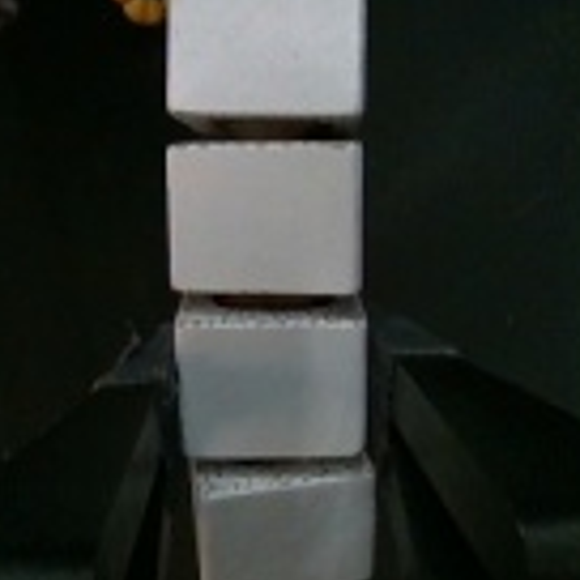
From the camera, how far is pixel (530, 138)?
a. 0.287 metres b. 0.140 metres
a
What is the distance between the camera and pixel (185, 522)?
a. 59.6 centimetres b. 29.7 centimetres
b
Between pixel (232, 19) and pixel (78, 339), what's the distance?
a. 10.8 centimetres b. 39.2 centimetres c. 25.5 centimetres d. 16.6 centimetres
c
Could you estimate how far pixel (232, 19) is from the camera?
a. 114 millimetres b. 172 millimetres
a
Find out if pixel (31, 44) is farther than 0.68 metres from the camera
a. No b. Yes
a
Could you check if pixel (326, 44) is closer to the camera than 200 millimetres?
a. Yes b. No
a
